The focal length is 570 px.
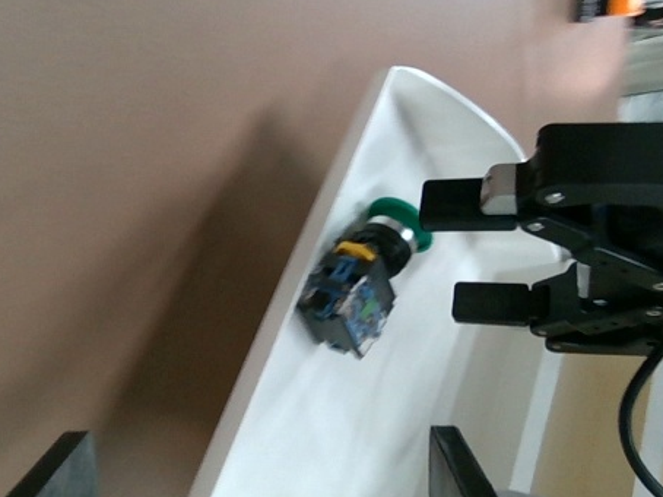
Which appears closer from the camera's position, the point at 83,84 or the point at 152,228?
the point at 83,84

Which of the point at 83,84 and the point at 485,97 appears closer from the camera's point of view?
the point at 83,84

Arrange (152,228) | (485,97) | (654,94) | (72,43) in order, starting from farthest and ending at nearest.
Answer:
(654,94) → (485,97) → (152,228) → (72,43)

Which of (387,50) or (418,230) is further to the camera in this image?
(387,50)

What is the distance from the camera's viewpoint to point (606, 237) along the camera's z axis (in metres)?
0.25

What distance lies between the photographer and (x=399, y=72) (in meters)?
0.31

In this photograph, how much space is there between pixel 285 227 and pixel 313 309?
106 millimetres

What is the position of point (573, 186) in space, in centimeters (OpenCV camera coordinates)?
(9.4, -2.4, 22.4)

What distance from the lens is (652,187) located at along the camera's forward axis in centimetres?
21.7

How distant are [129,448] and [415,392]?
18.6 centimetres

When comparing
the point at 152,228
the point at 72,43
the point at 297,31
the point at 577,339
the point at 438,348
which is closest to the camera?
the point at 72,43

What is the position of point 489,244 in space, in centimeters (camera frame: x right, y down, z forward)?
(11.7, -0.3, 42.7)

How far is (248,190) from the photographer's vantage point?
1.110 ft

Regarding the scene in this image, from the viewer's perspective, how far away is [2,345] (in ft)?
0.74

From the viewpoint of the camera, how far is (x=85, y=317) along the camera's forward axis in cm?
25.8

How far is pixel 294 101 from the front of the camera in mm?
361

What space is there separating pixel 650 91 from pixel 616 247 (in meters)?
1.97

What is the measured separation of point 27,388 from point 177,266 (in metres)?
0.09

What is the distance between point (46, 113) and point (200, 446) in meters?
0.21

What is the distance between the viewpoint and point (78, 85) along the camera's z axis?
23.6cm

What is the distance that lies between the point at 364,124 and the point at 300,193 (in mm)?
98

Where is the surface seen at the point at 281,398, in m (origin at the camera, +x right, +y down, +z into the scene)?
(-0.026, 0.076, 0.290)

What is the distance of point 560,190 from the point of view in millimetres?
228
